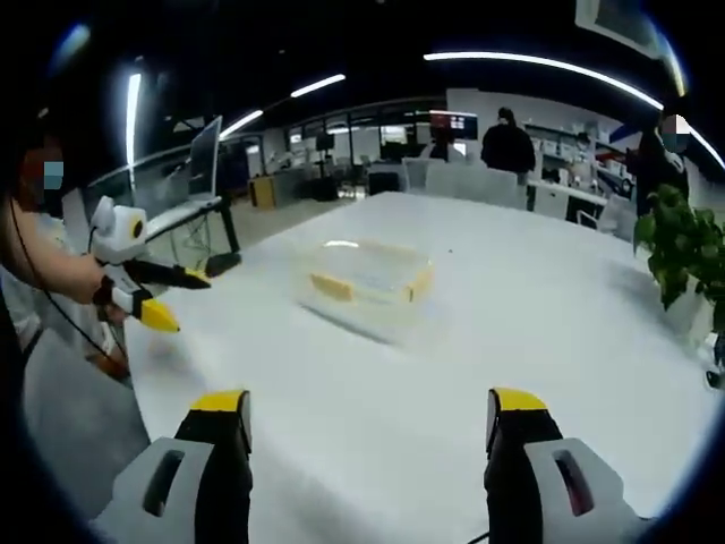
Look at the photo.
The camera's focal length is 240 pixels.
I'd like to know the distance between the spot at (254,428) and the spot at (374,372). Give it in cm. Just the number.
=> 14.1
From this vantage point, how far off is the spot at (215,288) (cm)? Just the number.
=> 42.4
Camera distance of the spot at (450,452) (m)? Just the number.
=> 0.156
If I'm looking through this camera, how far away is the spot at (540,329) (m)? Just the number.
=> 0.266
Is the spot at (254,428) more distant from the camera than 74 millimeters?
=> yes
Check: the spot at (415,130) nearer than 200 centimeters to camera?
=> no
